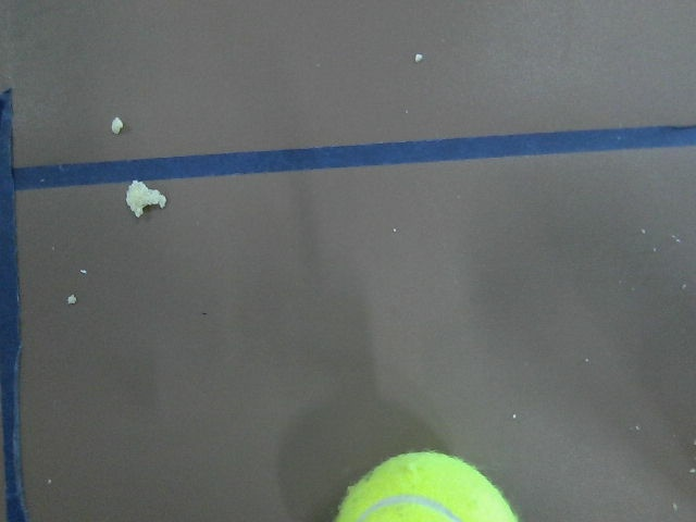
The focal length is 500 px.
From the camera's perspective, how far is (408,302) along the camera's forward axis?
222 millimetres

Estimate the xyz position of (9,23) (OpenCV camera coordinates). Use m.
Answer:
(-0.152, -0.107, 0.224)

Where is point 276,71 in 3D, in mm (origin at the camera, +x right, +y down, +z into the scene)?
(-32, -85, 224)

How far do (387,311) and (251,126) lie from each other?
10.1cm

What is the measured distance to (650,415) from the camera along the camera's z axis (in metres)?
0.221

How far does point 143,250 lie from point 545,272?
0.582ft

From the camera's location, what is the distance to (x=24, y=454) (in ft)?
0.713

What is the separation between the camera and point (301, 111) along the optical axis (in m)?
0.224

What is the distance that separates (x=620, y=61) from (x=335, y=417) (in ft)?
0.665

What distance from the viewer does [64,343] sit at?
220 mm

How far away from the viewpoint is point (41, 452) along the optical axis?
218 mm

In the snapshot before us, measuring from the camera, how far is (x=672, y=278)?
22.3 centimetres

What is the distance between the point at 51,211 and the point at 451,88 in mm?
185

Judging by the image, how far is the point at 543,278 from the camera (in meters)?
0.223

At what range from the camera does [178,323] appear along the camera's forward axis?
0.724 ft

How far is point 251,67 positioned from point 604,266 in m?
0.179

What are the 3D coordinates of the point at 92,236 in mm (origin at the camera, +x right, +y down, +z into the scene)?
(-112, -12, 221)

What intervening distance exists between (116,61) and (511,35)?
6.94 inches
